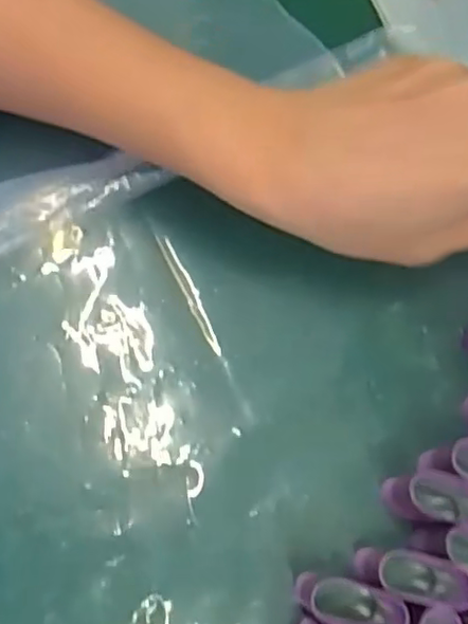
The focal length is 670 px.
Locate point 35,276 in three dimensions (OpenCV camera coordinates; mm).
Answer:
(-92, -16, 306)

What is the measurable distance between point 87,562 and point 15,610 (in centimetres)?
3.4

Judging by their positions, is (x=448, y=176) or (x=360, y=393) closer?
(x=448, y=176)

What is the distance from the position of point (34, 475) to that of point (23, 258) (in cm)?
9.9

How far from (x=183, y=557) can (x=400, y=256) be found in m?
0.156

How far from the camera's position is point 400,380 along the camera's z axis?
0.307 metres

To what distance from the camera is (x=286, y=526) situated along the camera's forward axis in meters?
0.286

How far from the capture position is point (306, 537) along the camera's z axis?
0.285m

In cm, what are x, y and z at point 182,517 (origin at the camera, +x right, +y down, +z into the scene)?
(-2.2, 8.9, 28.4)

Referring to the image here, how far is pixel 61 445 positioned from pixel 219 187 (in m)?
0.130

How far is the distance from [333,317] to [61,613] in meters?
0.175

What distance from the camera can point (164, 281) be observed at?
12.18 inches

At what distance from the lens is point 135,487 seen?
0.287 meters

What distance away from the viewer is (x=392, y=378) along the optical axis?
0.308 meters

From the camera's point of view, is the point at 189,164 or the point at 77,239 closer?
the point at 189,164

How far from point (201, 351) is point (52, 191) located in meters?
0.100

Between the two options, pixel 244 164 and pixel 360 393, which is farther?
pixel 360 393

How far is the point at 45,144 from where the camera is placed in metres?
0.311

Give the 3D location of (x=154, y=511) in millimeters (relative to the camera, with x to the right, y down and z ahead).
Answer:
(-35, 86, 284)

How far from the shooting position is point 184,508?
286 mm

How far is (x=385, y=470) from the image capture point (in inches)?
11.56
